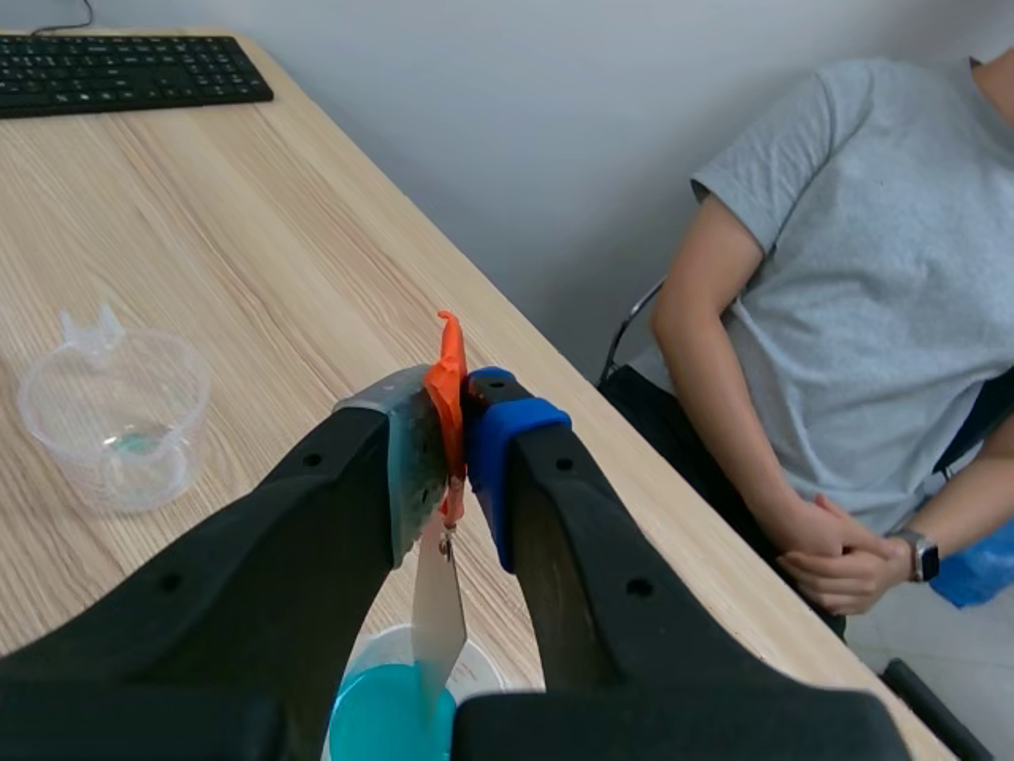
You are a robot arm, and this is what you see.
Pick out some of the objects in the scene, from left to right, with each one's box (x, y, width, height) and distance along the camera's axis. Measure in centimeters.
black keyboard: [0, 36, 274, 83]; 58.8 cm
clear plastic cup: [17, 304, 192, 208]; 42.2 cm
clear plastic cup: [322, 625, 183, 136]; 34.0 cm
cup with blue liquid: [323, 625, 181, 136]; 34.6 cm
smartwatch: [889, 528, 51, 54]; 74.4 cm

